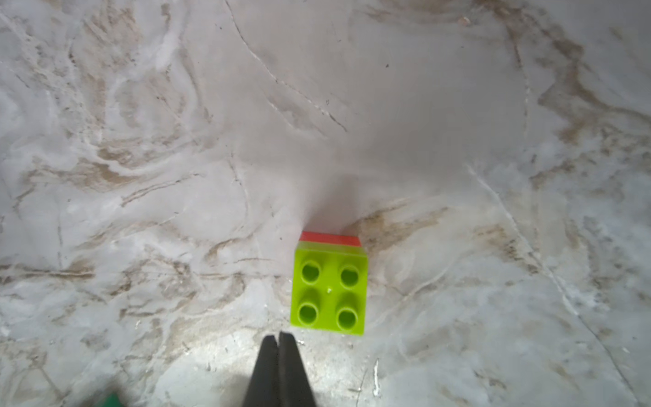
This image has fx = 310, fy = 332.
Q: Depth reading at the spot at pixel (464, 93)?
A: Around 16.7 cm.
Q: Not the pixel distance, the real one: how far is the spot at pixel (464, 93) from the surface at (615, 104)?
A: Around 6.7 cm.
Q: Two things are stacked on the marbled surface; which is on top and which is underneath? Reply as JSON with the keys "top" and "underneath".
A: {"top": "lime green brick", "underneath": "red brick"}
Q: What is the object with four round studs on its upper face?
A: It is a toy building brick.
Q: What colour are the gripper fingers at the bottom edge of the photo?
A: The gripper fingers are black.
